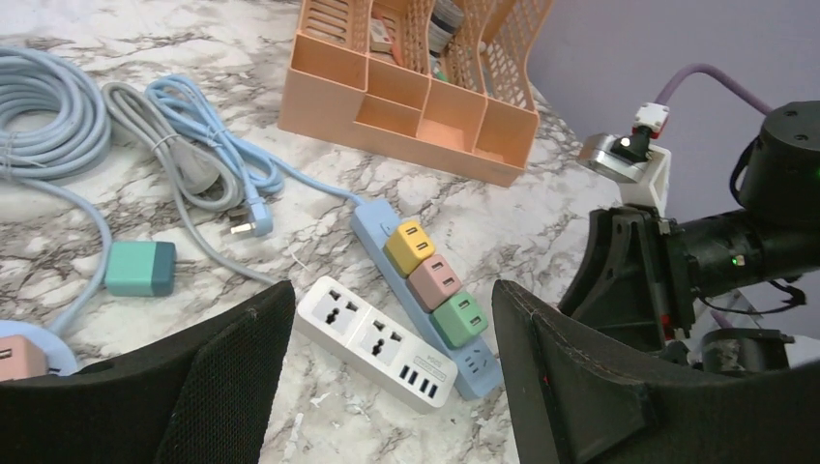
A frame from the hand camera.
Q1. Of the round blue socket at (x=61, y=358) or the white power strip at (x=351, y=329), which one would someone be wrong to call the one on the left in this photo?
A1. the white power strip

Q2. A mislabeled point sits on the white power strip at (x=351, y=329) although it was supposed to mark the round blue socket at (x=61, y=358). Is the mistake an offset to the left or right?
A2. right

Q3. Reading the image from its left edge, does the pink charger at (x=434, y=282) come later than the teal adapter at (x=140, y=260)?
A3. yes

